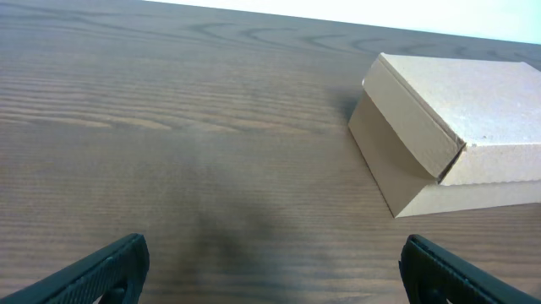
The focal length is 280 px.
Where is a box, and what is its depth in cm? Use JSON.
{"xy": [445, 121], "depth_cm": 20.2}
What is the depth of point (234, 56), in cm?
42.6
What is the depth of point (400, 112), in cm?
24.2
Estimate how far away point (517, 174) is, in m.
0.22
